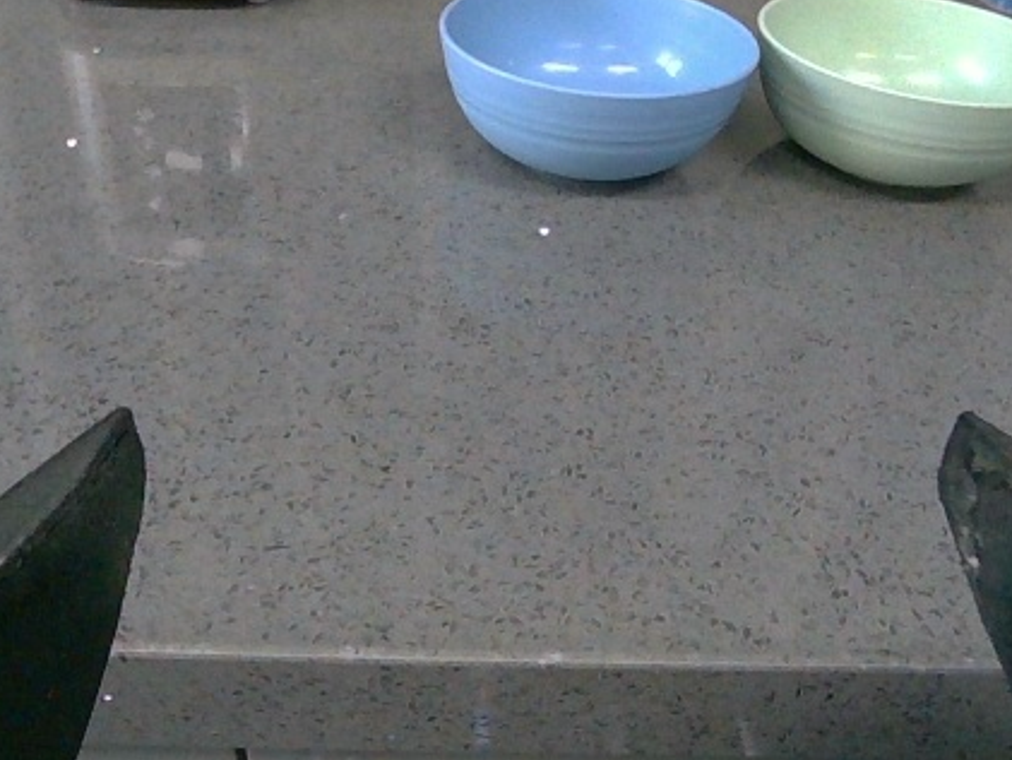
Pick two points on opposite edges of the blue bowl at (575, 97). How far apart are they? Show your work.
True size ~ 11.6 cm
Edge pixels: (450, 79), (746, 79)
Size in pixels = 746 - 450 = 296 px
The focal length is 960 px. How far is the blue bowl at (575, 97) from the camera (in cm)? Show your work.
Depth = focal length * true size / size in pixels = 960 * 11.6 / 296 = 37.6 cm
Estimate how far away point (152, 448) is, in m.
0.272
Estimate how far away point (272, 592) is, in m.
0.234
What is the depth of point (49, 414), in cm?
28.1
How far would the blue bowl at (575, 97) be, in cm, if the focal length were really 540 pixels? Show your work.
Depth = focal length * true size / size in pixels = 540 * 11.6 / 296 = 21.2 cm
